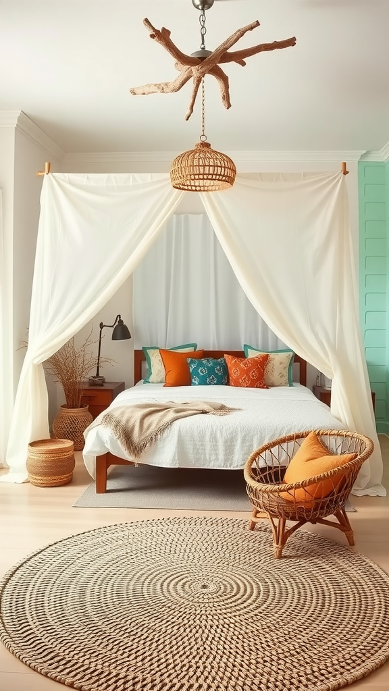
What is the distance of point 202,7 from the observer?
3.10 meters

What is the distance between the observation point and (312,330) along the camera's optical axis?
163 inches

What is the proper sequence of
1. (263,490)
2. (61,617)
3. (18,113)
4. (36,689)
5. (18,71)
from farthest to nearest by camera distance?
(18,113)
(18,71)
(263,490)
(61,617)
(36,689)

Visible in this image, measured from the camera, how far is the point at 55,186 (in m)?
4.22

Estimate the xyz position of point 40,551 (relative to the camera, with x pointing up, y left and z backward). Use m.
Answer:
(-1.06, 0.79, -3.18)

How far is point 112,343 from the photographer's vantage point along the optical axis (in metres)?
6.23

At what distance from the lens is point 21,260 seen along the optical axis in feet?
16.7

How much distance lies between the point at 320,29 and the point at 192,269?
2935 millimetres

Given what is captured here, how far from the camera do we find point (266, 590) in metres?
2.77

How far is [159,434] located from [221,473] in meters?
0.96

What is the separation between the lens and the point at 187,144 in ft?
18.7

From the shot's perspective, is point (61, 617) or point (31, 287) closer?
point (61, 617)

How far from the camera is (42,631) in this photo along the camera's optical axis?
2.41 meters

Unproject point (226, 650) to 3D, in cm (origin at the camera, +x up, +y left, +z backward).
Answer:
(-113, -12, -229)

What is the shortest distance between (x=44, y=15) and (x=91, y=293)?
67.3 inches

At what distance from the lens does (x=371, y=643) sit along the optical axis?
2.34 meters

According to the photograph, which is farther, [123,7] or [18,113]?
[18,113]

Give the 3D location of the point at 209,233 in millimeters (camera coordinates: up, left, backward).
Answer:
(1097, -142, -6020)

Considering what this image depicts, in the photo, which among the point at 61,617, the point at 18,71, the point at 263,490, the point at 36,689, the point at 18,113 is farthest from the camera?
the point at 18,113

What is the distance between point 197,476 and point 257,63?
2.87m

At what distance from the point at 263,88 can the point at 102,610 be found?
342cm

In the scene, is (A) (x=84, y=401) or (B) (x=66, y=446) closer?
(B) (x=66, y=446)

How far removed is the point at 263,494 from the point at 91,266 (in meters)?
2.03
